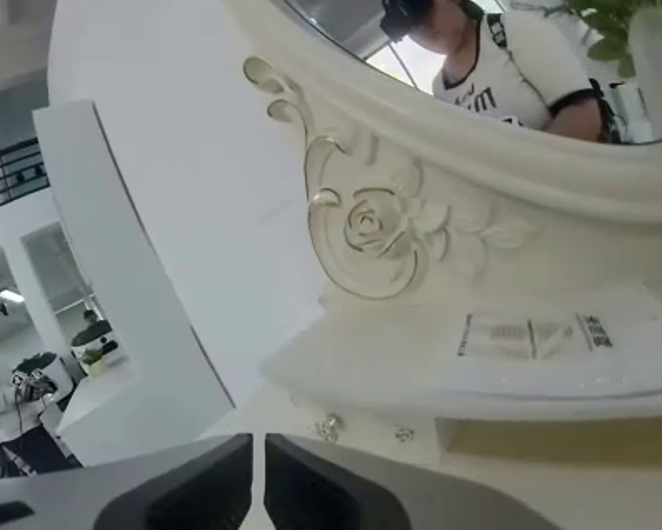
**Question:** For this image, is the spot at (x=105, y=242) less than 400 mm away from the camera? Write 1 for yes and 0 for no.
**Answer:** 0

**Question:** What's the spatial distance between the spot at (x=352, y=302) and the spot at (x=305, y=255)?
**Answer:** 105 mm

**Question:** How far does the camera sit from the spot at (x=234, y=300)?
**Answer:** 541 mm

**Question:** Looking at this photo, what's the depth of the spot at (x=184, y=157)?
**Answer:** 451 mm

**Question:** what depth is the spot at (x=412, y=109) at
**Answer:** 186 mm

